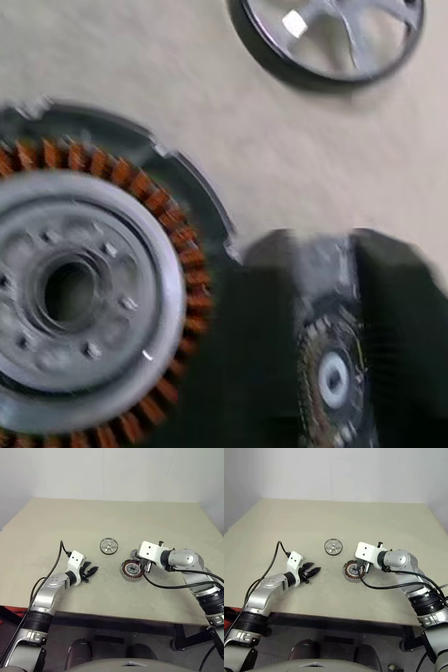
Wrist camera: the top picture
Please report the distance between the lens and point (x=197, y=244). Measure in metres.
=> 0.145 metres
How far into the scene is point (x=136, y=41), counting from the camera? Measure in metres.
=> 0.176 metres
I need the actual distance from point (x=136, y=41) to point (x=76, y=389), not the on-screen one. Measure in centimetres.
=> 11.0 centimetres
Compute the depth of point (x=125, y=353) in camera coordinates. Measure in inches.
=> 5.0 inches
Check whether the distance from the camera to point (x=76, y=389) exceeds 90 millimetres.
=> Yep
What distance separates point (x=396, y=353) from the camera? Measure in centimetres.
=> 6.9 centimetres
